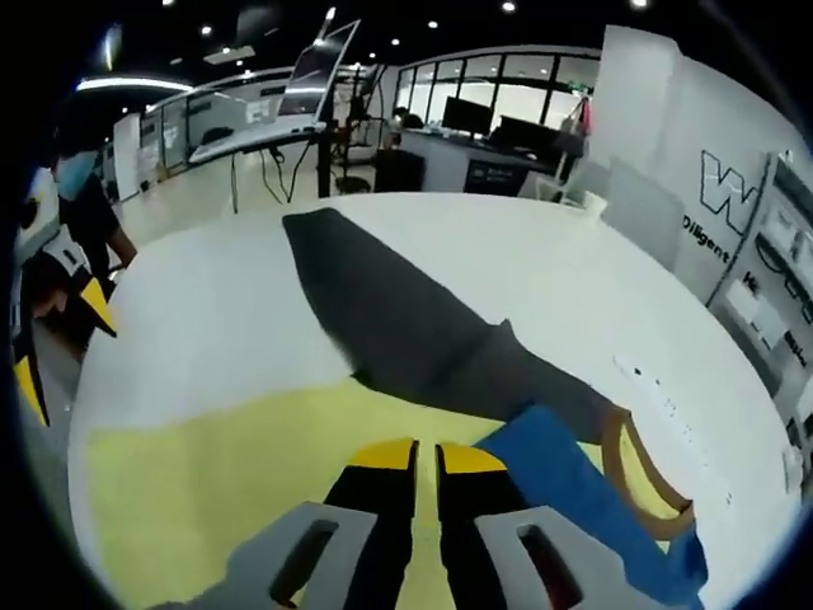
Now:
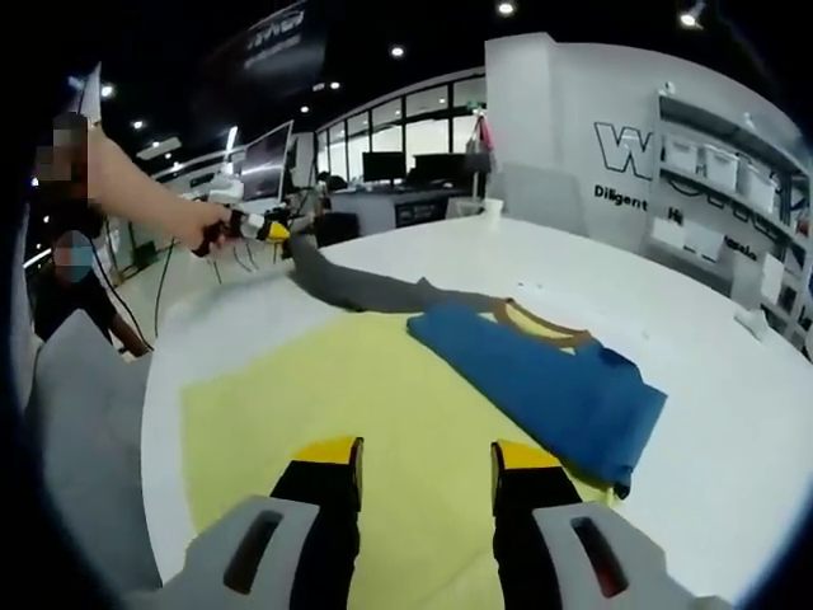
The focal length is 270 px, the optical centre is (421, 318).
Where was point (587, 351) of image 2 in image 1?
[679, 546]
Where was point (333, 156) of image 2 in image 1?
[415, 95]
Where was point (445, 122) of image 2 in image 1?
[542, 93]
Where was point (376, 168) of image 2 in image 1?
[458, 116]
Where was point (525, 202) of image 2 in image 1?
[621, 209]
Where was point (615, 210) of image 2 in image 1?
[697, 249]
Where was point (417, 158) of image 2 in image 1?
[504, 119]
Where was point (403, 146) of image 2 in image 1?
[492, 103]
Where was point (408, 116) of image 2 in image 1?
[504, 76]
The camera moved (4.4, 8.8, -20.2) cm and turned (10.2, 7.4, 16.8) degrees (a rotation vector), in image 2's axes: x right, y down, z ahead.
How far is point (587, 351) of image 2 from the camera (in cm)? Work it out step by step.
Same point in image 1: (679, 546)
Lens distortion: too large to triangulate
Depth ≈ 27.0 cm
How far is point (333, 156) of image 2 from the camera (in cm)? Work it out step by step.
Same point in image 1: (415, 95)
Lens distortion: too large to triangulate
Depth ≈ 523.3 cm
